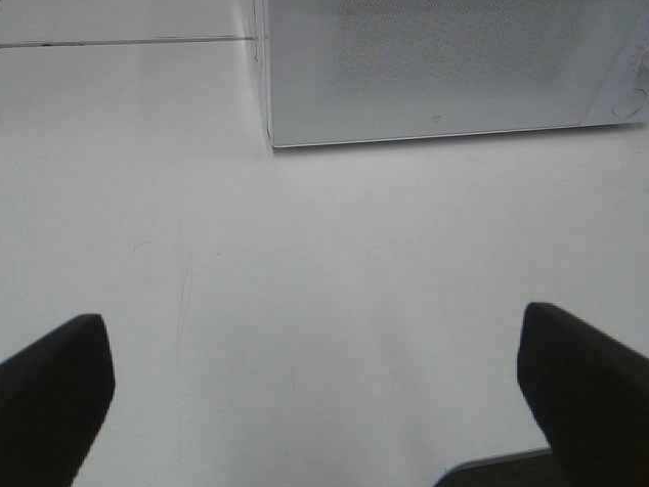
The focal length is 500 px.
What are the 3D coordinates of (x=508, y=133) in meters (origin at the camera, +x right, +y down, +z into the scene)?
(0.203, -0.122, 0.559)

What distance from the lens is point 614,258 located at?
0.454 metres

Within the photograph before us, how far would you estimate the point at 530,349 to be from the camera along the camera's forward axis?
11.8 cm

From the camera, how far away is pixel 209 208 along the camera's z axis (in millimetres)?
472

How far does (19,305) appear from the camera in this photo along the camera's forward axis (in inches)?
15.73

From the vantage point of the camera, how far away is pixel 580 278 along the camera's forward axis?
0.438 m

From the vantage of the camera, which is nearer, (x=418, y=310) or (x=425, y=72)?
(x=418, y=310)

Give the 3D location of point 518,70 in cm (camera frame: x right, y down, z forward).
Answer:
(18.5, -16.6, 48.0)

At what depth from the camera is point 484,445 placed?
348mm

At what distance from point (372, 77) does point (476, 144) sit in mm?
155

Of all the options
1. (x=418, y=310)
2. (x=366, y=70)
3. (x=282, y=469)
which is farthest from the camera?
(x=366, y=70)

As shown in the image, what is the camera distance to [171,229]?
1.488ft

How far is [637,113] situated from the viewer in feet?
1.799

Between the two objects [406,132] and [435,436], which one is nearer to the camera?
[435,436]

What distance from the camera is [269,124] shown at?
49.5cm

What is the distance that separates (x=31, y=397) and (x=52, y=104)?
0.562m

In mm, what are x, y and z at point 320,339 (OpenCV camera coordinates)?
(-3, 73, 392)

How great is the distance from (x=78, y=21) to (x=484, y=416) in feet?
2.244

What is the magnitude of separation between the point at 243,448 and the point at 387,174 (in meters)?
0.291

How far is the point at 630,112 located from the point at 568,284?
24.3 centimetres

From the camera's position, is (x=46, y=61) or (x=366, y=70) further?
(x=46, y=61)

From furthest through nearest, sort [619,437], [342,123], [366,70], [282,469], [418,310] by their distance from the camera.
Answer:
[342,123]
[366,70]
[418,310]
[282,469]
[619,437]

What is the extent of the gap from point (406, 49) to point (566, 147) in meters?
0.227
